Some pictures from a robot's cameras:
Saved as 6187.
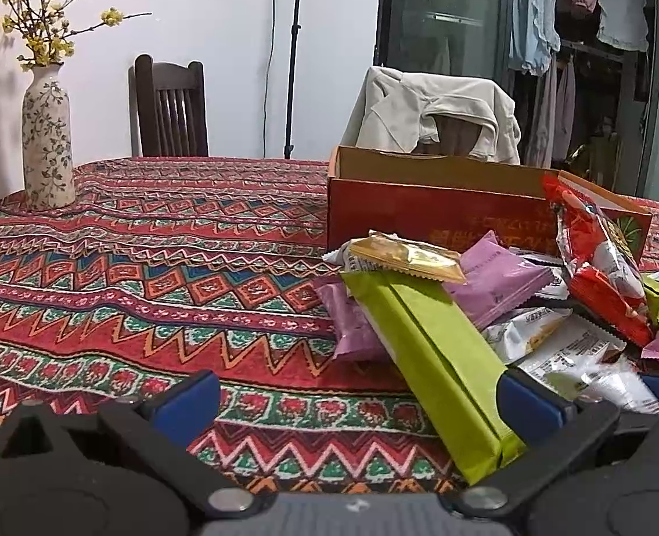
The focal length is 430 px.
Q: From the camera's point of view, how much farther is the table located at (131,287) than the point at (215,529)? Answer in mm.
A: 244
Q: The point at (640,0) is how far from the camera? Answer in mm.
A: 2108
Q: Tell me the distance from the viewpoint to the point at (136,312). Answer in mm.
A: 267
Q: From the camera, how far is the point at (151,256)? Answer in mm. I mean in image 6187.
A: 362
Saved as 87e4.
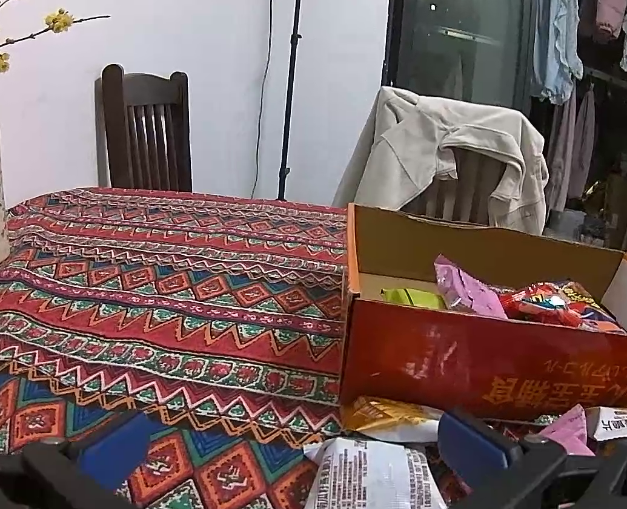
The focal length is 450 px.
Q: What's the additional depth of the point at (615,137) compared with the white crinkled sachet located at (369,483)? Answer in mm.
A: 2926
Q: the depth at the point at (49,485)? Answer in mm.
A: 66
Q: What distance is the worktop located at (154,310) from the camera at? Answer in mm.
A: 333
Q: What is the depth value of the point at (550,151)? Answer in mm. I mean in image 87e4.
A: 2919
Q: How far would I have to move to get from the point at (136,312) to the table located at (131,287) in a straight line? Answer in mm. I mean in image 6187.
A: 38
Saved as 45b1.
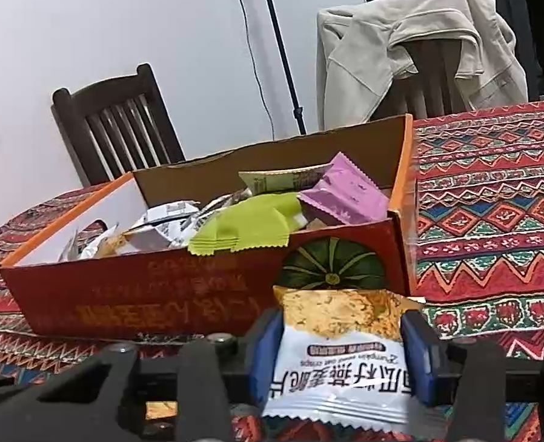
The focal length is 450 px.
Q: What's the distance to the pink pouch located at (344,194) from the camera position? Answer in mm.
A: 295
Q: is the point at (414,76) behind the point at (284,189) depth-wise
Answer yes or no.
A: Yes.
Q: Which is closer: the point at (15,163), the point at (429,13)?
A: point at (15,163)
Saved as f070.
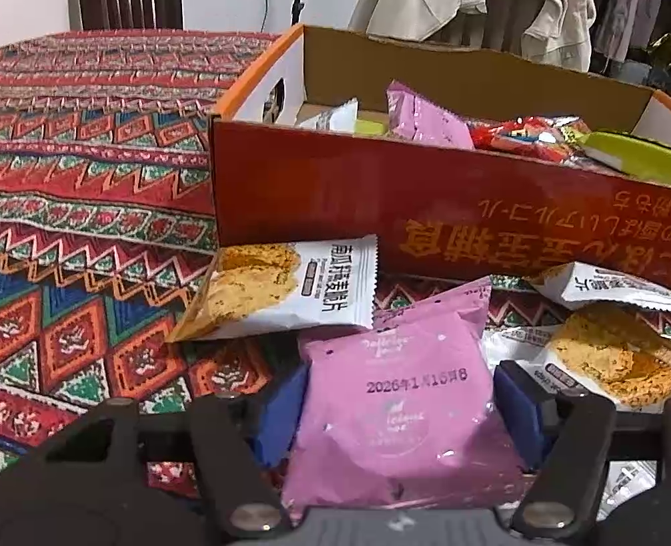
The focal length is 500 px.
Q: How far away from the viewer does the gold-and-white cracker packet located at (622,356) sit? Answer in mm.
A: 157
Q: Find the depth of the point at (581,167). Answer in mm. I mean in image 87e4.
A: 2836
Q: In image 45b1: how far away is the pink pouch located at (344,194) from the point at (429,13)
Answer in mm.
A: 936
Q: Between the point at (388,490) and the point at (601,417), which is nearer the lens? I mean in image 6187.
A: point at (601,417)
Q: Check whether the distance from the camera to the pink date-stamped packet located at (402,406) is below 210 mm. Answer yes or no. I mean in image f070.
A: Yes.
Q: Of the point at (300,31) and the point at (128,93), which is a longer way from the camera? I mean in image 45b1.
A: point at (300,31)
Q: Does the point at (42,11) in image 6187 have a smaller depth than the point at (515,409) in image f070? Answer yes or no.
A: No.
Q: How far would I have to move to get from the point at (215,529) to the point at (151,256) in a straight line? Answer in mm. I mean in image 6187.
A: 343
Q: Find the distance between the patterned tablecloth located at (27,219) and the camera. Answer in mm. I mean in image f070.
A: 246
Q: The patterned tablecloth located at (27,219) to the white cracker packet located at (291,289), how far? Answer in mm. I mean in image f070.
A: 171
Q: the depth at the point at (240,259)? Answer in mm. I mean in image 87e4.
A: 462
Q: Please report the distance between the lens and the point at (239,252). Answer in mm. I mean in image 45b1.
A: 233
